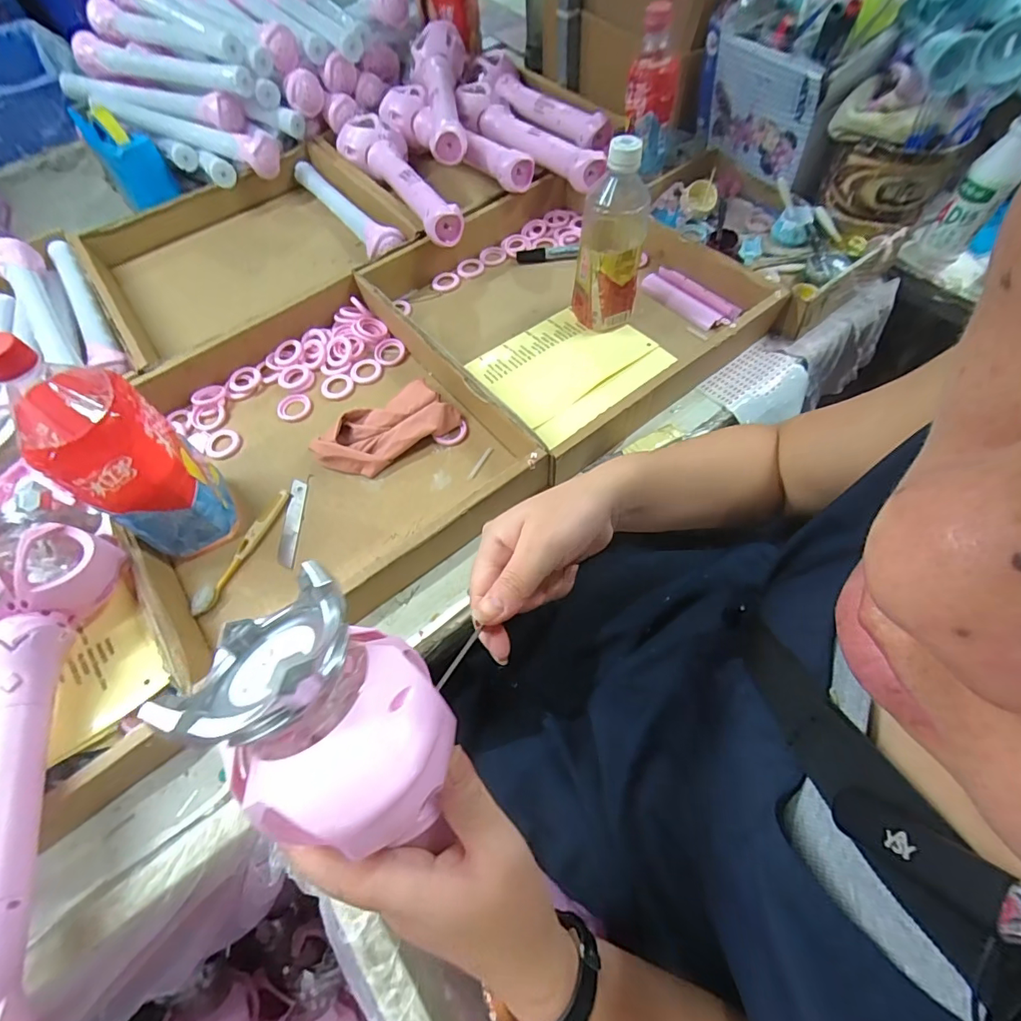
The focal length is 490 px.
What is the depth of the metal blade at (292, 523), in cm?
48.3
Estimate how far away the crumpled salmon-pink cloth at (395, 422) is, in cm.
51.7
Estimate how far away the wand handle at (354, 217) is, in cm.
70.5
